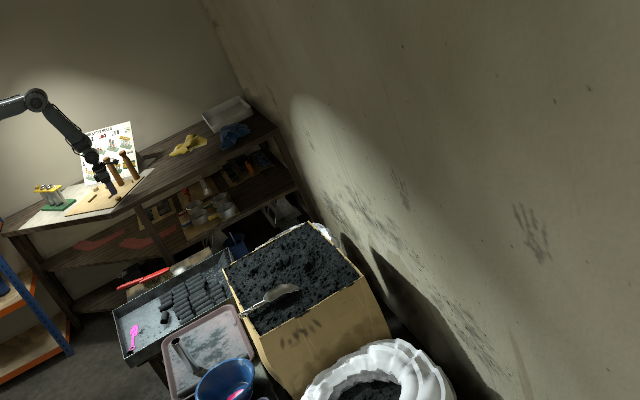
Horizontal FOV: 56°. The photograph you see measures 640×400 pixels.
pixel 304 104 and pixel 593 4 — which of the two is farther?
pixel 304 104

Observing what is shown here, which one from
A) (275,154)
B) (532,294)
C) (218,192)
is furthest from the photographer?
(275,154)

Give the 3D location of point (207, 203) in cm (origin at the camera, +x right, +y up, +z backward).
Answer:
(-66.3, -2.1, -358.0)

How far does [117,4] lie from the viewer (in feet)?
11.366

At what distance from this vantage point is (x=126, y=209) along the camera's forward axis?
10.053 feet

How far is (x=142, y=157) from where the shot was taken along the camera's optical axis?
11.954 feet

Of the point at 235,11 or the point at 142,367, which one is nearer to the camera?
the point at 235,11

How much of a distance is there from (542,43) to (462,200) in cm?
59.7

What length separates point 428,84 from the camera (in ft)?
4.138

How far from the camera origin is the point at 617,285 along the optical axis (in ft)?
3.204

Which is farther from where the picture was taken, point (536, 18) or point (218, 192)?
point (218, 192)

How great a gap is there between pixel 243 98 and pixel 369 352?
7.525 feet

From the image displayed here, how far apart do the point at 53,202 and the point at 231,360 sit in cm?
182.3

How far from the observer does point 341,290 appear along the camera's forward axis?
211.1 centimetres

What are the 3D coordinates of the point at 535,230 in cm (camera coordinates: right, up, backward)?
(40.6, -5.7, -114.3)

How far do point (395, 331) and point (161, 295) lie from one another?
1.143 metres

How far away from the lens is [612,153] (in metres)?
0.826

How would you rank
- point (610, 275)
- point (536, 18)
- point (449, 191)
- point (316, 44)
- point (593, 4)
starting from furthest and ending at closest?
point (316, 44)
point (449, 191)
point (610, 275)
point (536, 18)
point (593, 4)

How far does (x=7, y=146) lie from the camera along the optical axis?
351.9cm

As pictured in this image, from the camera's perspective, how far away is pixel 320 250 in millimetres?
2408

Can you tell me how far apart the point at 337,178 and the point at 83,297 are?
2.239 meters

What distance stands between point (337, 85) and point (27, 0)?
7.553ft

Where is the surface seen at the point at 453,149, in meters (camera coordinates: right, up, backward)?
(0.287, 0.109, -1.307)
